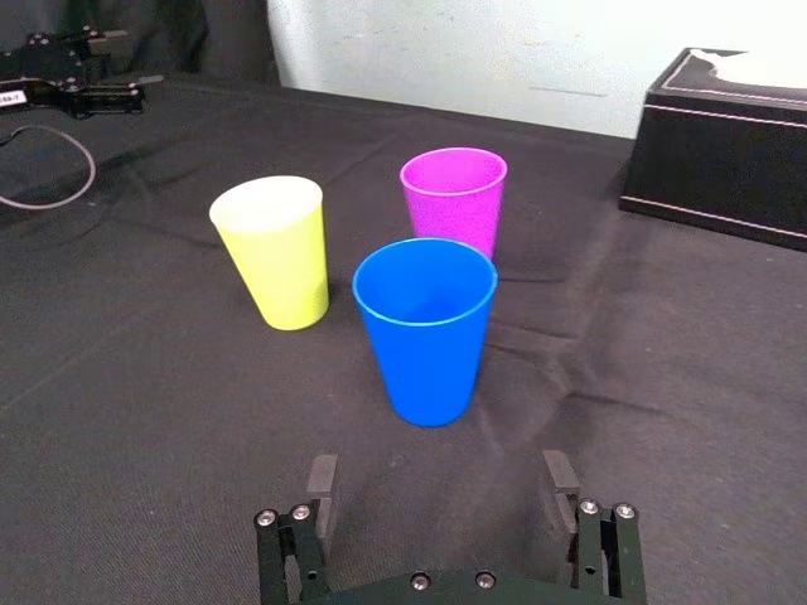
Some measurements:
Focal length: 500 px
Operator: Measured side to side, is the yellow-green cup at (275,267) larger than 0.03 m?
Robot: Yes
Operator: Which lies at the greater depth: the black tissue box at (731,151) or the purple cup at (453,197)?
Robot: The black tissue box
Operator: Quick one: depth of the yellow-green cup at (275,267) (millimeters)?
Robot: 281 mm
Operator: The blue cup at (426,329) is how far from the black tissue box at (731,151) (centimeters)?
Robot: 28.2 cm
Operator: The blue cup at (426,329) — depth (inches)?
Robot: 7.8 in
